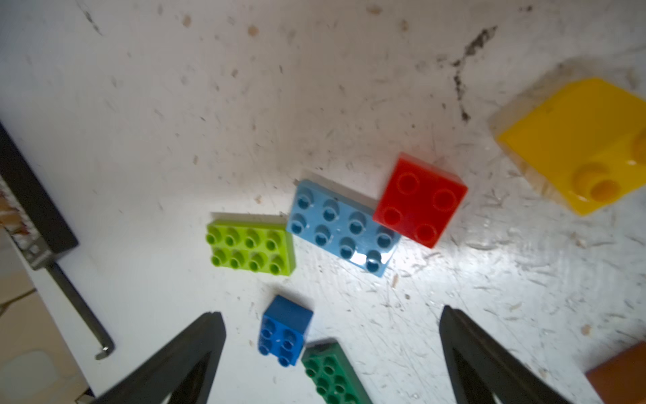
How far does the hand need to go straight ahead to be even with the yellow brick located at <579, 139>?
About 1.5 cm.
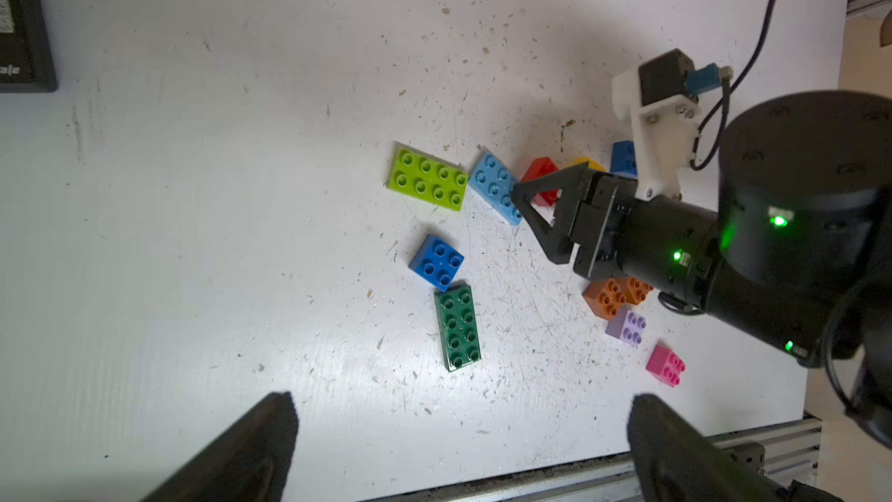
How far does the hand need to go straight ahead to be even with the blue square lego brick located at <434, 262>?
About 16.8 cm.
